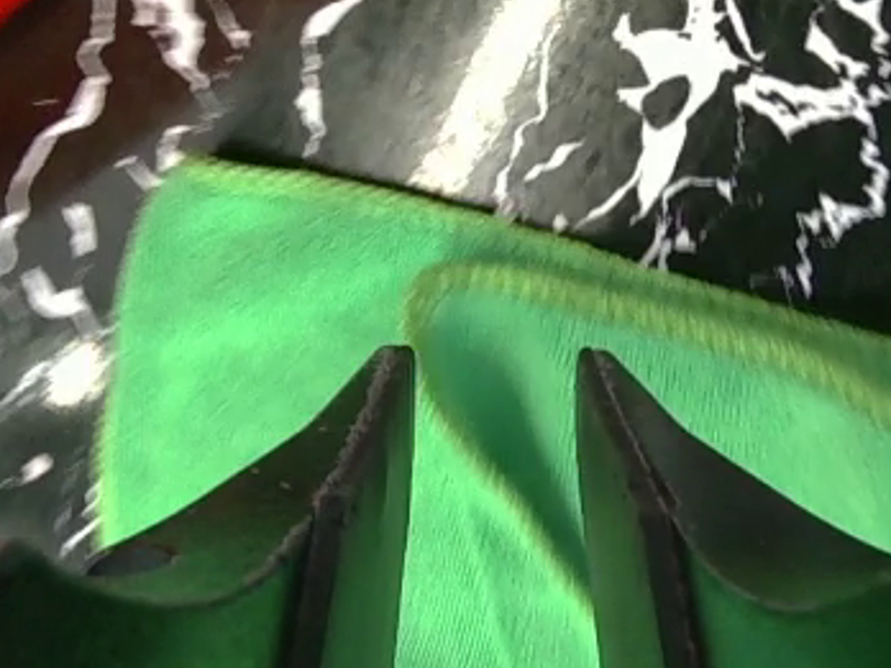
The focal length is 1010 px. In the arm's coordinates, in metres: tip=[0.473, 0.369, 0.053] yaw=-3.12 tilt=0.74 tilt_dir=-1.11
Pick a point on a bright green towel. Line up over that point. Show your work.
Bright green towel: at (270, 277)
Where the gripper would land: (560, 311)
Offset right in the picture ~ -0.061 m
Offset up in the picture ~ 0.000 m
Picture right, in the arm's axes = (cos(yaw), sin(yaw)) = (cos(-3.12), sin(-3.12)) = (-1.000, -0.022)
Picture up, in the arm's axes = (-sin(yaw), cos(yaw)) = (0.022, -1.000)
Move = offset right * picture right + offset up * picture up = -0.061 * (-1.000, -0.022) + 0.000 * (0.022, -1.000) = (0.061, 0.001) m
Goal = tip + move = (0.473, 0.369) + (0.061, 0.001) = (0.534, 0.370) m
Length of the move = sqrt(0.061**2 + 0.001**2) = 0.061 m
Lined up to begin with (within 0.02 m)? 0.061 >= 0.02, so no
